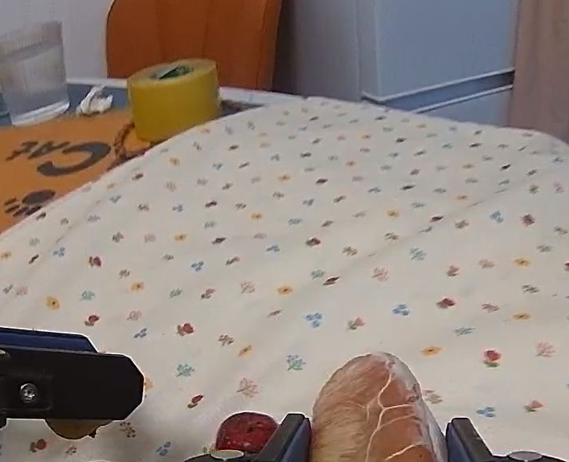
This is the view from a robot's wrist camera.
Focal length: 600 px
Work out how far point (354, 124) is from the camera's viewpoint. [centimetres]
47.6 centimetres from the camera.
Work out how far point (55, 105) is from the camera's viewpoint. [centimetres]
The depth is 62.7 centimetres.
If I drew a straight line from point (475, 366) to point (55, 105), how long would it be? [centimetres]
I'd say 55.5 centimetres.
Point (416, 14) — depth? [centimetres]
About 93.8 centimetres.
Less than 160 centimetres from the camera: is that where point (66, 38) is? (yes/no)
yes
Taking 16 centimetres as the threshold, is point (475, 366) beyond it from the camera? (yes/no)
yes
